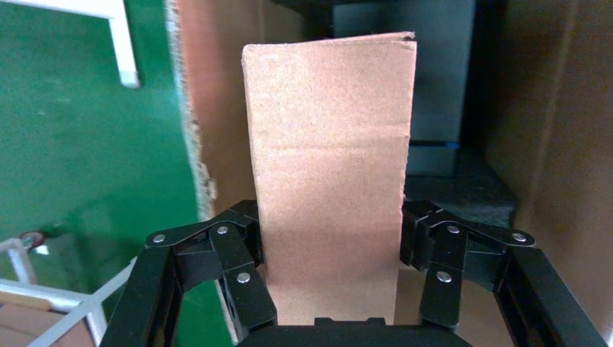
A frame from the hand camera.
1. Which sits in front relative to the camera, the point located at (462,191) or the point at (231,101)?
the point at (231,101)
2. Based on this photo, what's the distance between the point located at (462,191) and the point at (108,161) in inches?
48.3 inches
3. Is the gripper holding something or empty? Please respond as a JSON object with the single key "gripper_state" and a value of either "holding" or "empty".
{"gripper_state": "holding"}
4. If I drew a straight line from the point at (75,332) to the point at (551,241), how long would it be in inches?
47.4 inches
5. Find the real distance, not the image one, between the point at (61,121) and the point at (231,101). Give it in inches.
47.7 inches
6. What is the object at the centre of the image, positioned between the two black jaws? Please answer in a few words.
A plain brown cardboard box
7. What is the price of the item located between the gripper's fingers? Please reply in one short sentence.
The price cannot be determined from this photograph.
